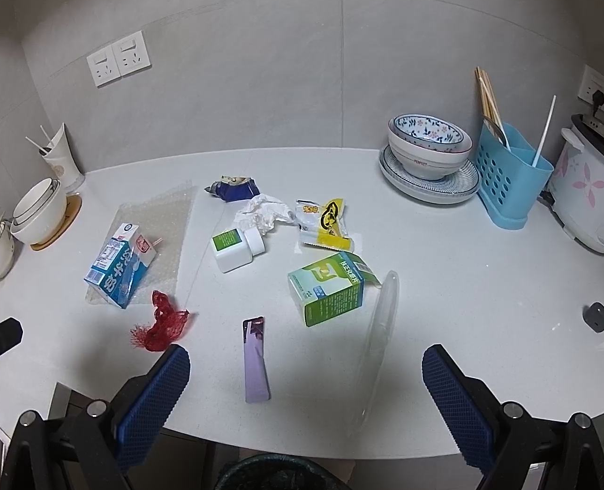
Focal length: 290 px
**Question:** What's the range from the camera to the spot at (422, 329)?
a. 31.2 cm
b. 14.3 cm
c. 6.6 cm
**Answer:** a. 31.2 cm

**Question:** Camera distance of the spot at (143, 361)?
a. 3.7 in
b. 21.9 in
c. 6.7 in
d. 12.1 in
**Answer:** d. 12.1 in

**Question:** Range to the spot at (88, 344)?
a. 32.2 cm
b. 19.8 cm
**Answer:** a. 32.2 cm

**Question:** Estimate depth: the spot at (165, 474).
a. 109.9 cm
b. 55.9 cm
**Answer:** b. 55.9 cm

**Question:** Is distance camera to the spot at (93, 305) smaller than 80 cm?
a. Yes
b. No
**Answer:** a. Yes

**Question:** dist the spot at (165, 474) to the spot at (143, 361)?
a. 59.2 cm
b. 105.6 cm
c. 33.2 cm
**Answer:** a. 59.2 cm

